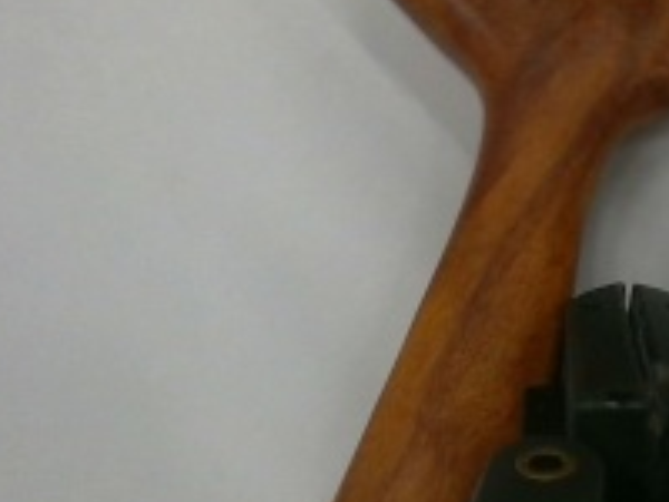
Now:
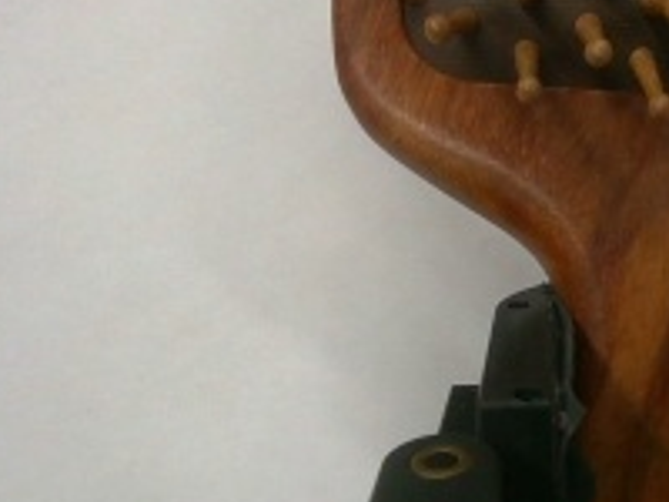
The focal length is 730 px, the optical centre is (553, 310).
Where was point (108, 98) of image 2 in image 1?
out of view
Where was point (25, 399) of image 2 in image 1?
out of view
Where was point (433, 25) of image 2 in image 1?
out of view
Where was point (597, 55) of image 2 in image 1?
moved
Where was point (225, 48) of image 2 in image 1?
out of view
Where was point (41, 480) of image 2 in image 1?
out of view
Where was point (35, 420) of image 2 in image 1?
out of view
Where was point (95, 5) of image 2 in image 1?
out of view
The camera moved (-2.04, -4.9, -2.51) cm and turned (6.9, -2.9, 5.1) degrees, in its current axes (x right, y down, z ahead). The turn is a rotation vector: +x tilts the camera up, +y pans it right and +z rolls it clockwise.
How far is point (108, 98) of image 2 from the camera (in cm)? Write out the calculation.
In image 1: out of view, so can't triangulate
Depth by eye ≈ 17.8 cm
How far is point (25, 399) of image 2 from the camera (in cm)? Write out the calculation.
In image 1: out of view, so can't triangulate
Depth by eye ≈ 15.2 cm
